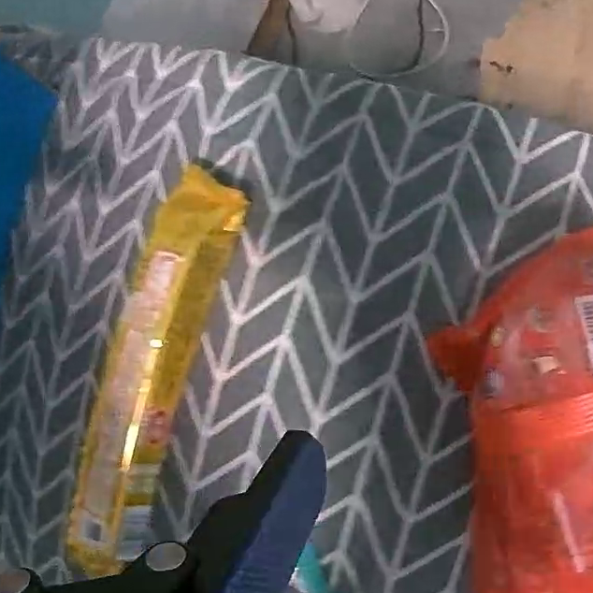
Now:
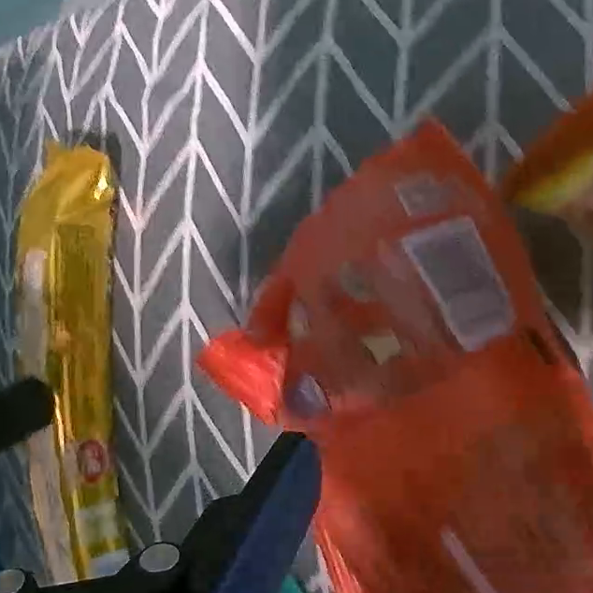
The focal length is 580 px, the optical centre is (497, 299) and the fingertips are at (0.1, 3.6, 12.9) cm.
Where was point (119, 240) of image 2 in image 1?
[233, 266]
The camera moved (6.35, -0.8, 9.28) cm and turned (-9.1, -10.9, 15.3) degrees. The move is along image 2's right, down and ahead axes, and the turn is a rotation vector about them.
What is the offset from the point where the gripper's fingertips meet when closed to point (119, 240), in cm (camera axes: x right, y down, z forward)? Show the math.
Match in image 1: (233, 266)
Lens distortion: too large to triangulate
Depth ≈ 19.1 cm
Right of the camera ≈ -14.8 cm
Down from the camera ≈ -2.3 cm
From the fingertips = (right, down, depth) − fingertips = (-14.8, -2.3, 19.1) − (0.1, 3.6, 12.9) = (-14.9, -5.9, 6.2) cm
Would the fingertips close on that exact spot? no
